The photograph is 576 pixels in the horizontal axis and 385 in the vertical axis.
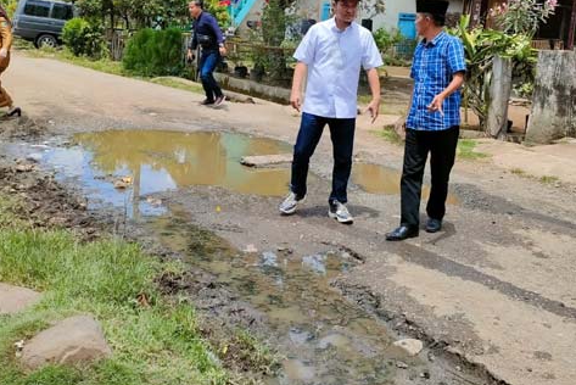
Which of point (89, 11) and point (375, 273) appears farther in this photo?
point (89, 11)

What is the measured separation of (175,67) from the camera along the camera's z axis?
18547 mm

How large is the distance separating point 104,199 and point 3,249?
2.04m

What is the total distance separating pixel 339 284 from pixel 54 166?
416 cm

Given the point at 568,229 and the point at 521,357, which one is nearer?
the point at 521,357

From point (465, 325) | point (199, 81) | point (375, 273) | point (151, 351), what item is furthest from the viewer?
point (199, 81)

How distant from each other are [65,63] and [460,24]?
12467mm

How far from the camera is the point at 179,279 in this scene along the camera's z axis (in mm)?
4687

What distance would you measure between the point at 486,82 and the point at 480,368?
291 inches

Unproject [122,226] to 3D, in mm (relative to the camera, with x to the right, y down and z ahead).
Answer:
(-1303, 264, 5854)

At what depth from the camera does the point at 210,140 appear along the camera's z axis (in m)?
9.78

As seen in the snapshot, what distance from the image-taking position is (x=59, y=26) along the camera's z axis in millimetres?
26352

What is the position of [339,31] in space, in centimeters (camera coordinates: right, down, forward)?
(41, -130, 603)

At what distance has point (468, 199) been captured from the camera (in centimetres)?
732

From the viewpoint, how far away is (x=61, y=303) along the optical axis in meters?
3.81

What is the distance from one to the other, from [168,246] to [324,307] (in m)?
1.48

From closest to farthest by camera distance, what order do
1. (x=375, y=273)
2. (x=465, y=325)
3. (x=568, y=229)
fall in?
(x=465, y=325) < (x=375, y=273) < (x=568, y=229)

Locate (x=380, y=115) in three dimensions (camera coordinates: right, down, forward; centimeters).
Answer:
(168, -140, 1349)

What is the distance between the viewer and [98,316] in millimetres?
3721

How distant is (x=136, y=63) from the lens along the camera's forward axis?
18.5 meters

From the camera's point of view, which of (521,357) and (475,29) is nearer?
(521,357)

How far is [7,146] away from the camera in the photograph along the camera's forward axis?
871cm

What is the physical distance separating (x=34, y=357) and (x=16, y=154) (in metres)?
5.65
